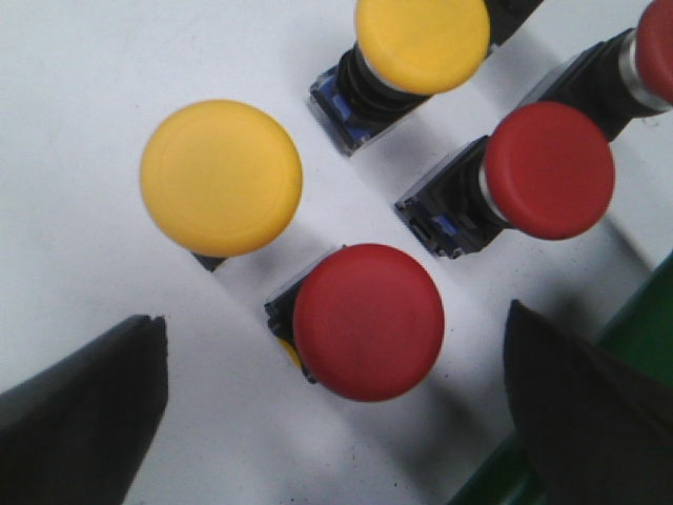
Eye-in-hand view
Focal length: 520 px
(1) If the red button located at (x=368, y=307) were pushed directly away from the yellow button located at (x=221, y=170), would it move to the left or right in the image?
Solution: right
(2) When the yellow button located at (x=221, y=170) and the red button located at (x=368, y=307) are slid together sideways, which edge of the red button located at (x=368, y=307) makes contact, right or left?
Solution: left
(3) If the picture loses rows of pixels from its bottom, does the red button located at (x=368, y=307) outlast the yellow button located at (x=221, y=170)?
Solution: no
